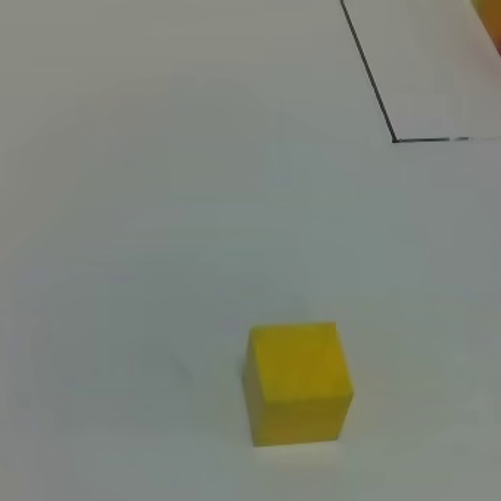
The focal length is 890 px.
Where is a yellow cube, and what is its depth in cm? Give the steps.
Pixel: (296, 379)
Edges: (292, 325), (303, 442)
Apparent span = sqrt((303 - 292)^2 + (442 - 325)^2) = 118 px
Real span: about 5.2 cm
Distance from the camera = focal length * real span / apparent span = 890 * 5.2 / 118 = 39.2 cm
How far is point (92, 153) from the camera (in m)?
0.502
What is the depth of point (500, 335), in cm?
45.6
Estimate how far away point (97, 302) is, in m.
0.435
